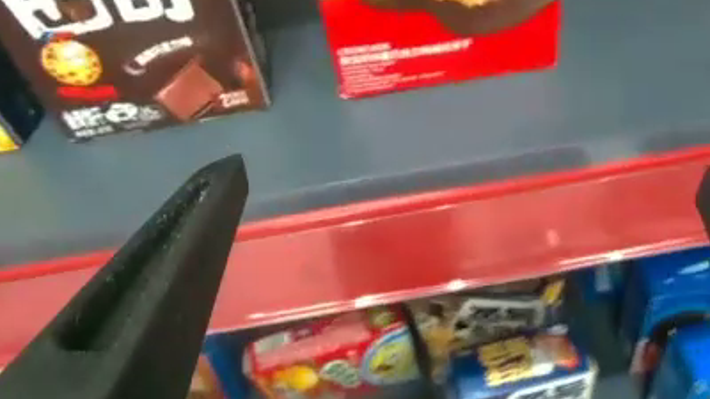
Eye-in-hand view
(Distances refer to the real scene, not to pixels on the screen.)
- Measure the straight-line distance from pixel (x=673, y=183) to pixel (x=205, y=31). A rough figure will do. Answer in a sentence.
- The distance is about 19 centimetres.
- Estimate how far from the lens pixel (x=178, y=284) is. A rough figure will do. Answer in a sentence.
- Pixel (x=178, y=284) sits about 9 centimetres away.
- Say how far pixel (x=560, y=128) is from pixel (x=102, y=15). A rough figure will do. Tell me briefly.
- 18 centimetres
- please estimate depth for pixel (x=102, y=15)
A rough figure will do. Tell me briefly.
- Around 24 centimetres.
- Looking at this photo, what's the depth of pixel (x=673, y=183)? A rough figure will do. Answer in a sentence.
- The camera is 21 centimetres from pixel (x=673, y=183).
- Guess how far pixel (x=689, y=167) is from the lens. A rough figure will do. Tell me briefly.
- 21 centimetres.
